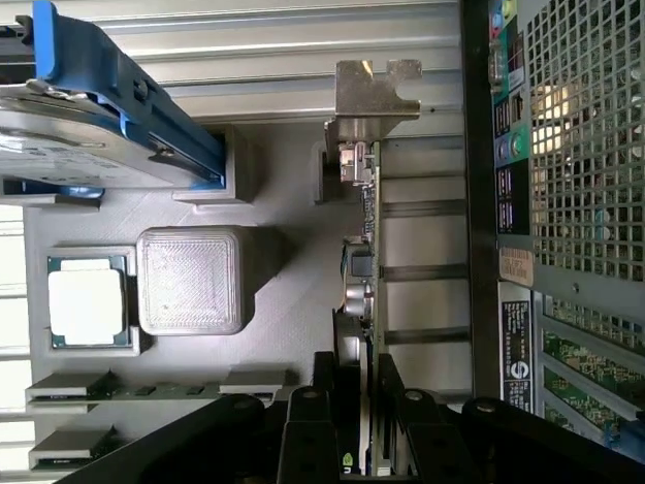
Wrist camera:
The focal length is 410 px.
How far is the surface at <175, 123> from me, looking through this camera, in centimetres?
14.4 cm.
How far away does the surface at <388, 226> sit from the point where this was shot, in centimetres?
24.9 cm.
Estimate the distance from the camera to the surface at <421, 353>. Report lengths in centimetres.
25.0 cm.
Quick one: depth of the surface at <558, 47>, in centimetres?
16.3 cm.
